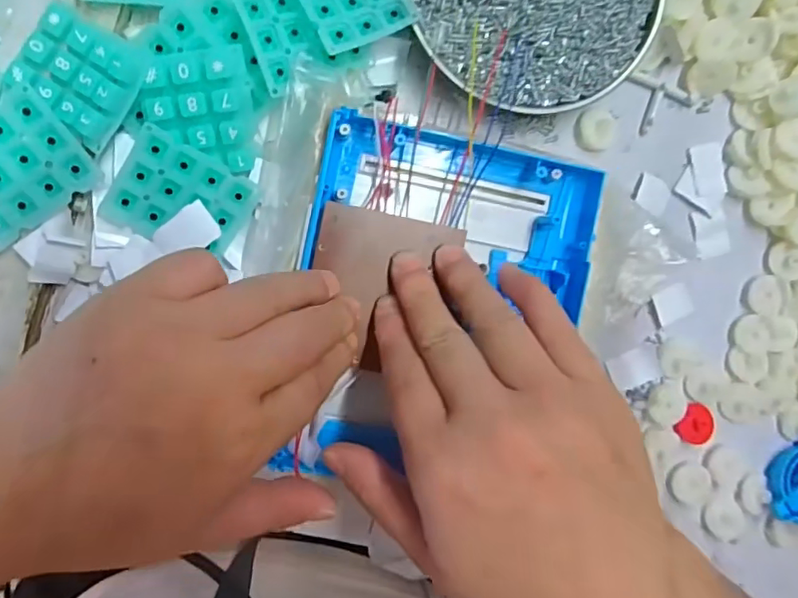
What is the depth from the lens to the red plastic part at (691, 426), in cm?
32.1
